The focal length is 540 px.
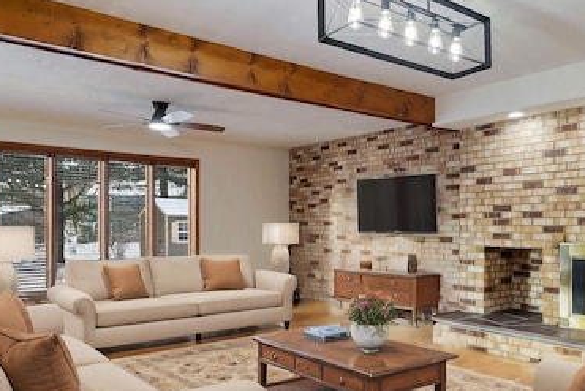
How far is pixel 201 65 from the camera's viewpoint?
4117 millimetres

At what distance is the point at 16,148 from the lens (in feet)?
23.0

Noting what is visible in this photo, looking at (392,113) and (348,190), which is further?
(348,190)

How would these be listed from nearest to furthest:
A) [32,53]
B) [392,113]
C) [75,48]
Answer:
[75,48] < [32,53] < [392,113]

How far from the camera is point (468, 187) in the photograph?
5.66m

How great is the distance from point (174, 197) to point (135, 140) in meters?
0.99

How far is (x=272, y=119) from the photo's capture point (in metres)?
6.61

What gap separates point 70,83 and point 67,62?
2.22 feet

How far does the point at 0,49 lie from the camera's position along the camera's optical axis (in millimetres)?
4360

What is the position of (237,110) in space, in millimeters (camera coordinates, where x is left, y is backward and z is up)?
(572, -6207, 927)

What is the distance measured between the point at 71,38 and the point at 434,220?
419 cm

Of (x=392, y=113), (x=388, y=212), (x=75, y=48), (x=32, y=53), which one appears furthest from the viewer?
(x=388, y=212)

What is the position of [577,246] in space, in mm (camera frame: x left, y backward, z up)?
(-2564, -4587, -450)

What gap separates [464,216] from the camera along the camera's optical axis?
5.73 metres

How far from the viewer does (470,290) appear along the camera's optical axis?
559cm

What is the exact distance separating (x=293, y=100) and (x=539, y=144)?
93.3 inches

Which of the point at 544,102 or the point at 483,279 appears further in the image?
the point at 483,279

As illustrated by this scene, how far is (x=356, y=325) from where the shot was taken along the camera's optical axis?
10.9 feet

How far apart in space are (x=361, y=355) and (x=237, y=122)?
4275 mm

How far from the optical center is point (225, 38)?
13.4ft

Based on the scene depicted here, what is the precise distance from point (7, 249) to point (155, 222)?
335 cm

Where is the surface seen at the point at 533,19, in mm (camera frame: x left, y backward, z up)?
(-1575, -3458, 1143)

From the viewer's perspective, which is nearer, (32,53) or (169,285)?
(32,53)
